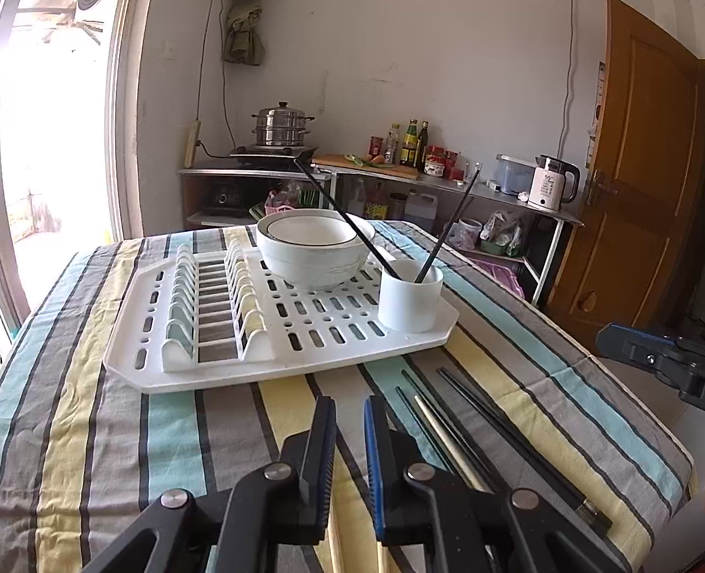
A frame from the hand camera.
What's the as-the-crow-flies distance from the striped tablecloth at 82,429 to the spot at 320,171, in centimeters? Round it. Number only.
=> 132
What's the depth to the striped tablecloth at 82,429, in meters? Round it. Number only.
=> 0.20
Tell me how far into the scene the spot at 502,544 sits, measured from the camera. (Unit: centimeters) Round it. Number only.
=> 6
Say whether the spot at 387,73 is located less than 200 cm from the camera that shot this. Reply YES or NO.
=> YES
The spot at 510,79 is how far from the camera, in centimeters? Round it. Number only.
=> 139
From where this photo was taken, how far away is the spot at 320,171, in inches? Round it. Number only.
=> 54
